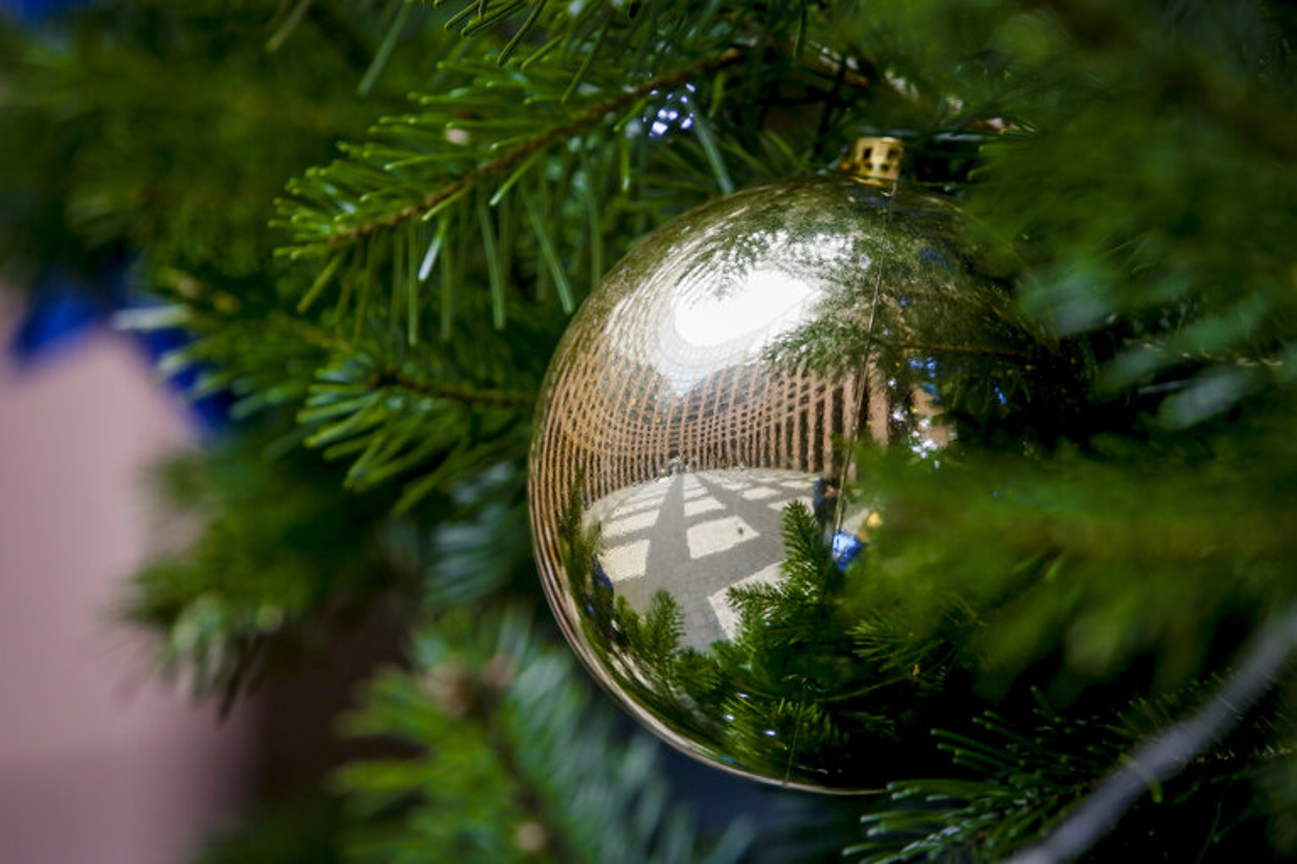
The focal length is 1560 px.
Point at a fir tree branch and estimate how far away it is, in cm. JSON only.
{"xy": [535, 147], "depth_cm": 29.1}
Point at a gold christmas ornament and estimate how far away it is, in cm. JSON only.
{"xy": [753, 455], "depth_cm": 23.3}
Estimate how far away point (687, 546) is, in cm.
23.8
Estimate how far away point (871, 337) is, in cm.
23.4
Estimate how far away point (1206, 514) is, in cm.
17.9
